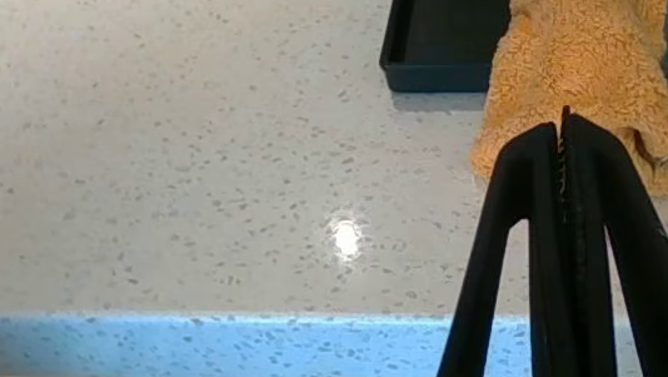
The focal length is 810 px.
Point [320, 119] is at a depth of 356 millimetres.
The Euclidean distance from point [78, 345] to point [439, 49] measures 196 millimetres.
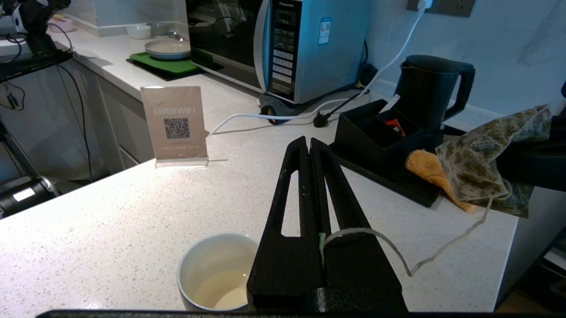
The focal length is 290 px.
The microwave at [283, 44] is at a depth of 708 millimetres.
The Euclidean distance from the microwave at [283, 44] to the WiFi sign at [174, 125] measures 346 millimetres.
